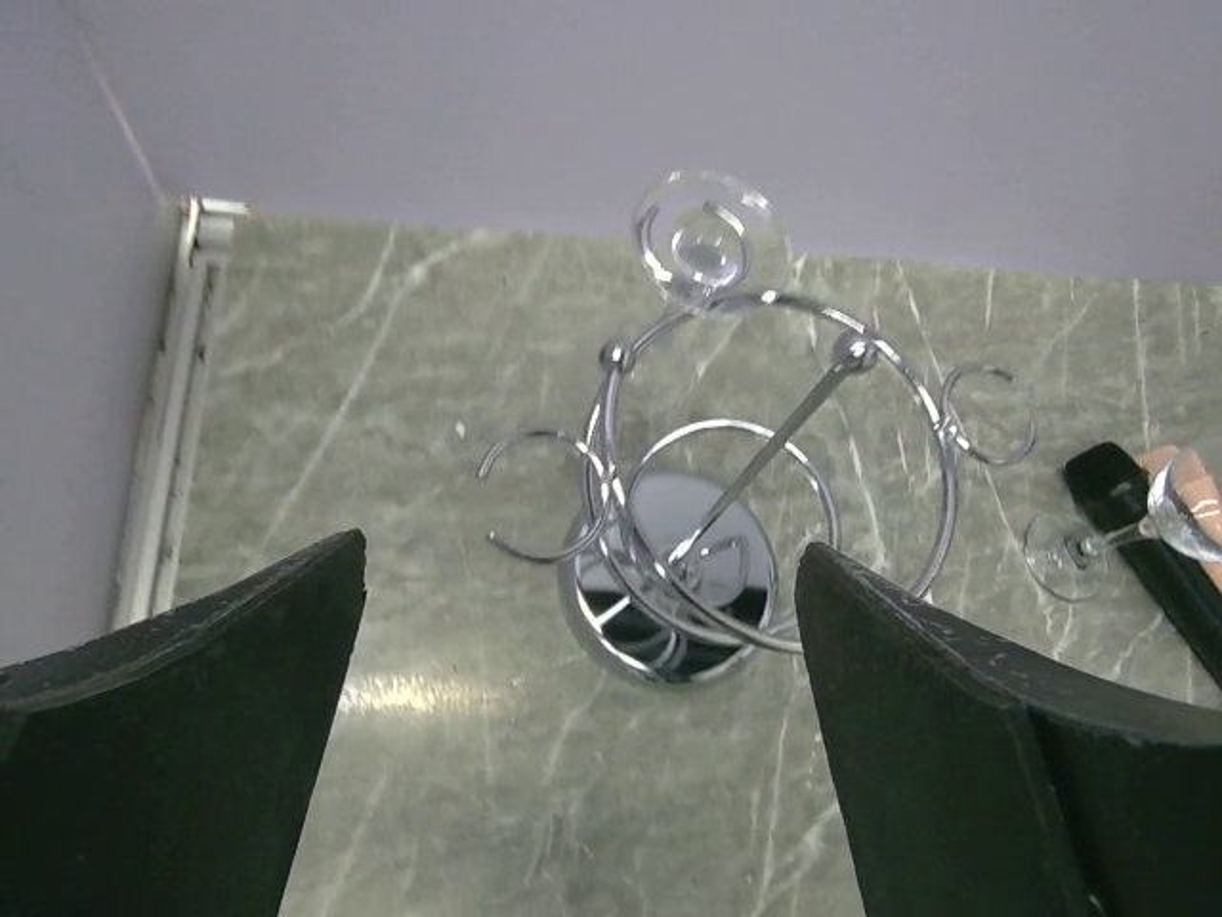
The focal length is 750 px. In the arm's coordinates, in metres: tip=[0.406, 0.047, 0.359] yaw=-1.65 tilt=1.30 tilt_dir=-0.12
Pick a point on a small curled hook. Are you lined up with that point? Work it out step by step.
Small curled hook: pixel (516, 438)
Going straight down, the gripper lands at: (507, 714)
Gap right in the image ≈ -0.007 m
Gap up in the image ≈ 0.181 m
Image right, in the arm's axes = (cos(yaw), sin(yaw)) = (cos(-1.65), sin(-1.65)) = (-0.079, -0.997)
Image up, in the arm's axes = (-sin(yaw), cos(yaw)) = (0.997, -0.079)
Move = gap right × image right + gap up × image up = -0.007 × (-0.079, -0.997) + 0.181 × (0.997, -0.079) = (0.181, -0.007) m
Target = tip + move = (0.406, 0.047) + (0.181, -0.007) = (0.587, 0.040) m
Distance to move = √(0.181² + (-0.007)²) = 0.181 m
Lined up (within 0.02 m)? 0.181 ≥ 0.02, so no
